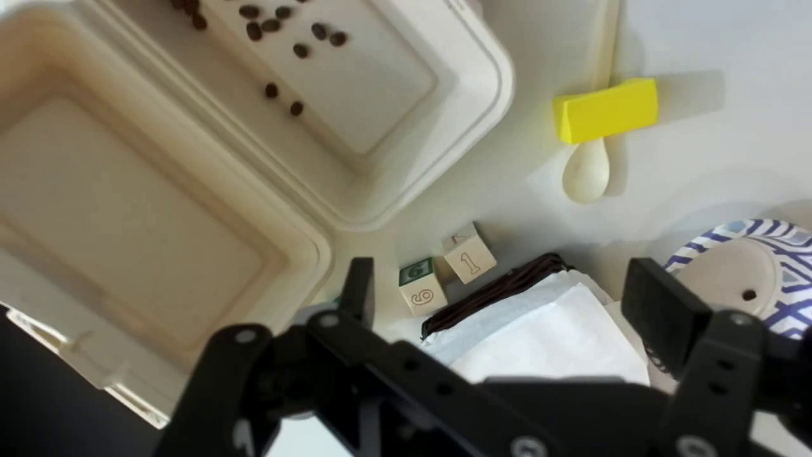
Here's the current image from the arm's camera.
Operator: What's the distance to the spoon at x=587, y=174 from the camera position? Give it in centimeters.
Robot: It's 35.0 centimeters away.
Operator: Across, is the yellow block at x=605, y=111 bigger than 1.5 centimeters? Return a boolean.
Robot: true
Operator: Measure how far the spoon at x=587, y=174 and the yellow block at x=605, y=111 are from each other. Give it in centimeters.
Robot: 5.6 centimeters or so.
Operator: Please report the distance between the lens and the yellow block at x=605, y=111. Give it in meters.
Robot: 0.310 meters from the camera.
